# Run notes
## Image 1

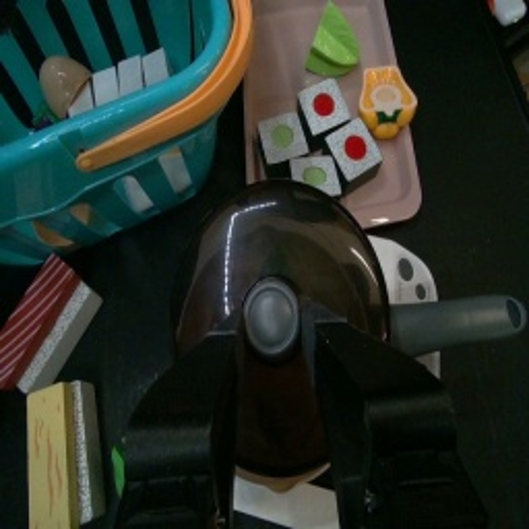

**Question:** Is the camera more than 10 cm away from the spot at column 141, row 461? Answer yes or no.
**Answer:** No.

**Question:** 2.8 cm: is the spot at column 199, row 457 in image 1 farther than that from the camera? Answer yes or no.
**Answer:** Yes.

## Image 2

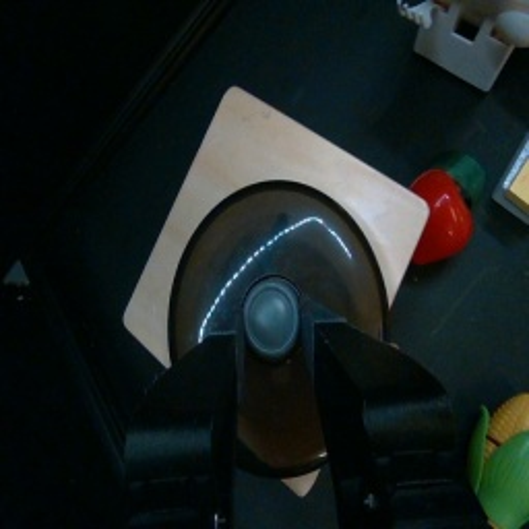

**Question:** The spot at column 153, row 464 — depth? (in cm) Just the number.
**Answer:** 6.9

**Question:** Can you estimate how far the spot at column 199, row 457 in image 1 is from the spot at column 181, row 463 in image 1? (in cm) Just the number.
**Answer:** 0.4

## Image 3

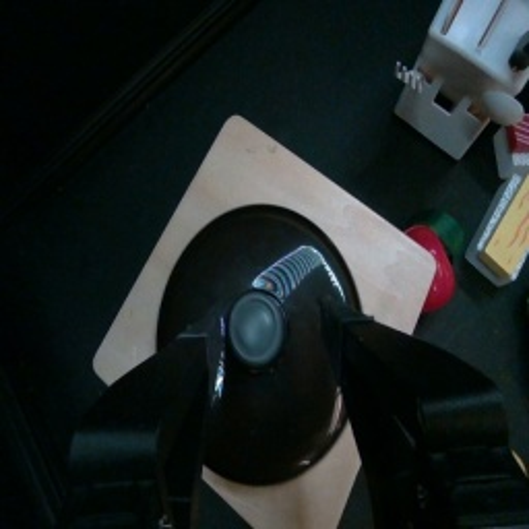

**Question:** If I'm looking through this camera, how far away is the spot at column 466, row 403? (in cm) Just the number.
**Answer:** 7.2

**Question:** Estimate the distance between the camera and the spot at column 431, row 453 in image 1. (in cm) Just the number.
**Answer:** 7.1

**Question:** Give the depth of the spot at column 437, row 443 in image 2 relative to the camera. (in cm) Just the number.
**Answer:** 7.1

